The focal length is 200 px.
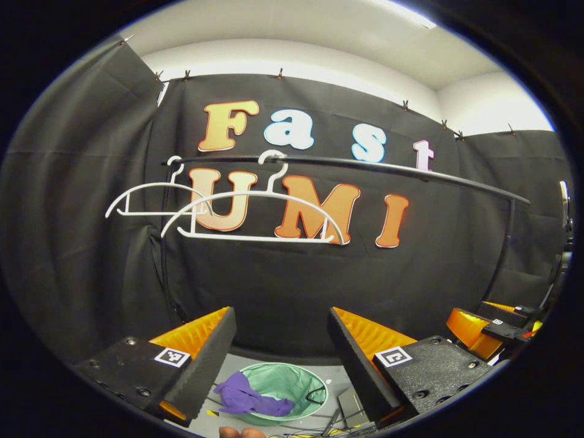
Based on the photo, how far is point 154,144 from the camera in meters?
0.76

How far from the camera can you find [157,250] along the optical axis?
81.8 cm

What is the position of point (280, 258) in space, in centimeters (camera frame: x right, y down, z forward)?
(-5.1, 20.9, 87.8)

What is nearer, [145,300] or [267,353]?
[145,300]

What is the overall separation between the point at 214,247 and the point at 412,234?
100.5 cm

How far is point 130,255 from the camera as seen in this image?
0.67 m

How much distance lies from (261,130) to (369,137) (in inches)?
20.34

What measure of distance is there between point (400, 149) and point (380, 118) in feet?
0.69

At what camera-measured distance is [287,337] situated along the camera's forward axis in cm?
93.3

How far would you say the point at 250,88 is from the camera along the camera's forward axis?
773mm

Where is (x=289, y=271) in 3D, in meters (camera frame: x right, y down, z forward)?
(-0.009, 0.278, 0.885)

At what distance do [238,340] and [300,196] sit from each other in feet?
3.37

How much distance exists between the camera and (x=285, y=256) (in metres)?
0.88

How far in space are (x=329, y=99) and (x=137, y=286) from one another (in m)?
1.43

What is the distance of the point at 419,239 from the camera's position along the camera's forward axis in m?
0.88

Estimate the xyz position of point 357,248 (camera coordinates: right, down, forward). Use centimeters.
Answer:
(31.0, 15.7, 87.5)

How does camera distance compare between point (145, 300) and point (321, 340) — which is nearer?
point (145, 300)

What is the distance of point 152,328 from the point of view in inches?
26.74

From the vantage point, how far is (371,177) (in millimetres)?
837

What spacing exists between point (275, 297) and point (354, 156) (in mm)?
863
